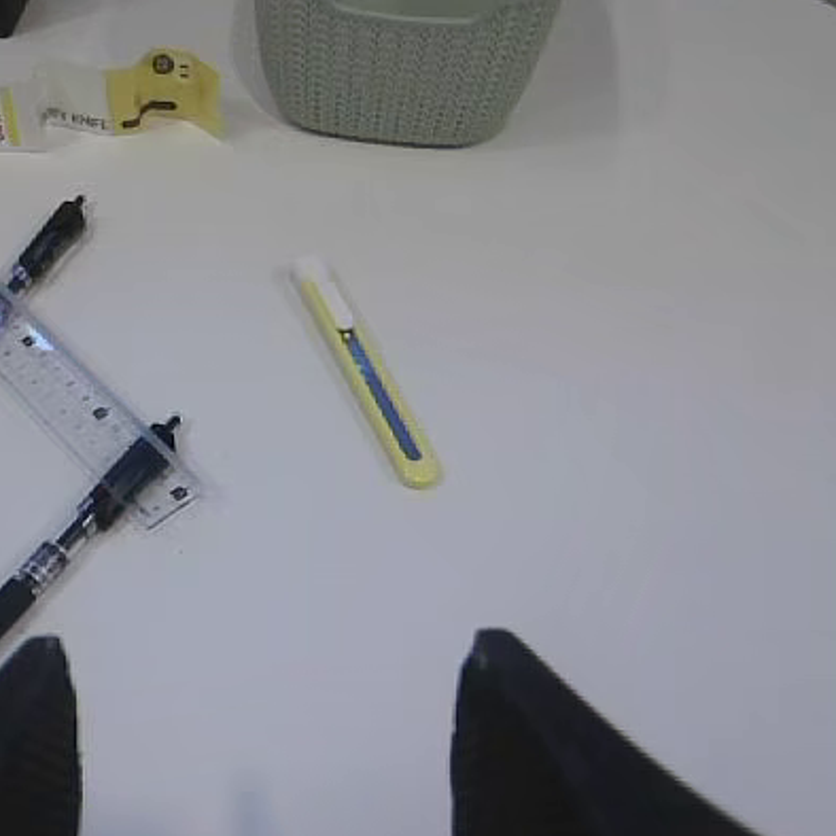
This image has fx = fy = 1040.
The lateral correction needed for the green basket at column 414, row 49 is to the right.
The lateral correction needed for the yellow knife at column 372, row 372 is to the right.
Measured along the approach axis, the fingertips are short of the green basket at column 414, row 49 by 41.3 cm.
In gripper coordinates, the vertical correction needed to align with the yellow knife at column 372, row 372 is 7.7 cm down.
